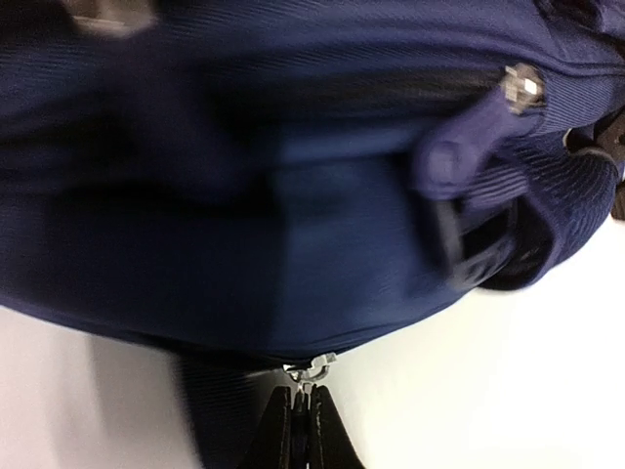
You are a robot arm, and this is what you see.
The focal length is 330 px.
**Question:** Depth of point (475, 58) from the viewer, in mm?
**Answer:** Around 79 mm

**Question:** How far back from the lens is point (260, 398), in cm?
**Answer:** Around 9.5 cm

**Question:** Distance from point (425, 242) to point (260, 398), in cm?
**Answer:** Around 6.9 cm

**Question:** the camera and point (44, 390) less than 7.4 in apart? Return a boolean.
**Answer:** True

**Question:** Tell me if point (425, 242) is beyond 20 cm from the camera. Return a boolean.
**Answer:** False

